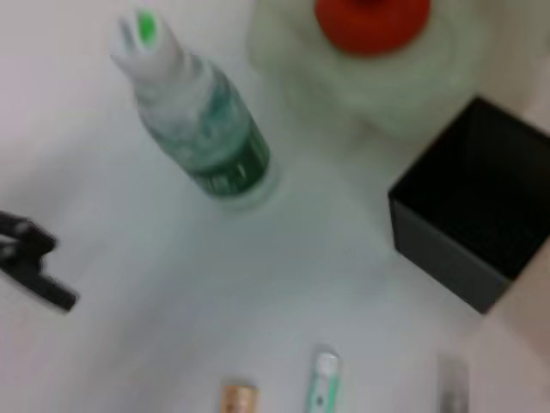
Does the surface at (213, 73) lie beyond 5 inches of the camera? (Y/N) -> Y.
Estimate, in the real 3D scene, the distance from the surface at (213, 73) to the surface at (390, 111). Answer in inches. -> 6.3 inches.
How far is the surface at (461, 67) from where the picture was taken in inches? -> 16.0 inches.
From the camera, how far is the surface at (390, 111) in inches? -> 16.0 inches.
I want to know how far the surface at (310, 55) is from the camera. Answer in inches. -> 17.1 inches.
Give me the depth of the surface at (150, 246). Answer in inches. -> 16.2 inches.
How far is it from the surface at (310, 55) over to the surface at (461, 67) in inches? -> 4.7 inches.
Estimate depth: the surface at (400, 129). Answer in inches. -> 15.7 inches.
